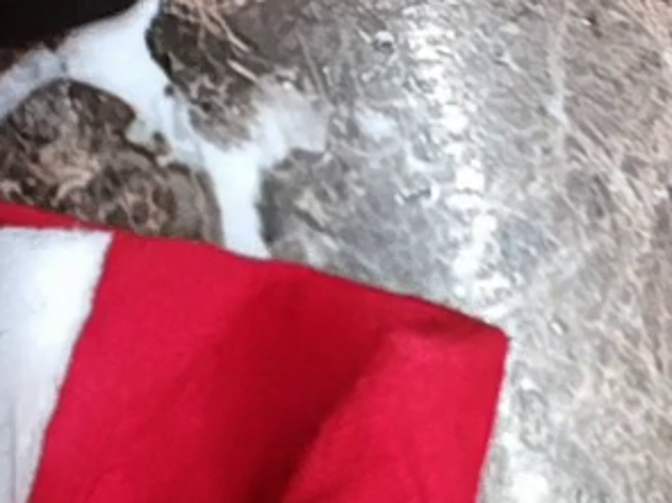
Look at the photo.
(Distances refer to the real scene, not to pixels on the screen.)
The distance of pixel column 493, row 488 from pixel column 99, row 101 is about 7.5 cm.
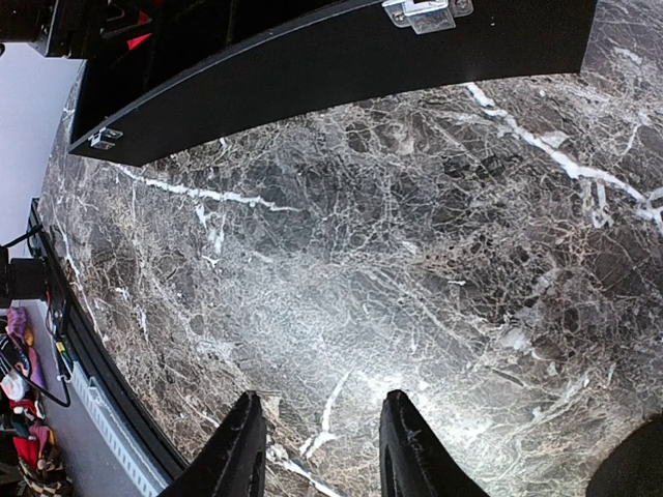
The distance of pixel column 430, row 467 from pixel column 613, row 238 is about 13.8 cm.
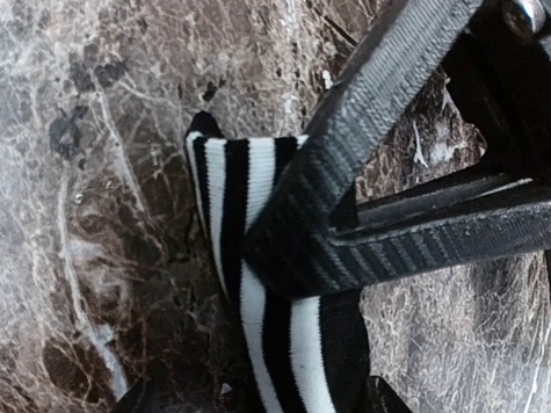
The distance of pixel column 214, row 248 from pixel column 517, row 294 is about 19.3 cm.
